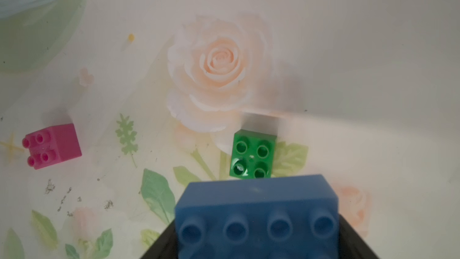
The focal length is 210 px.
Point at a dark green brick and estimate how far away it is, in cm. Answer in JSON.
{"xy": [252, 154], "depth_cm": 16.1}
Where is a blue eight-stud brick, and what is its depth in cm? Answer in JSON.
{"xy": [257, 209], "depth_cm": 8.2}
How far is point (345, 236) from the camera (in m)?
0.077
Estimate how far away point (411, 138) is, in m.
0.157
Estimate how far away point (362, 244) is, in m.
0.073
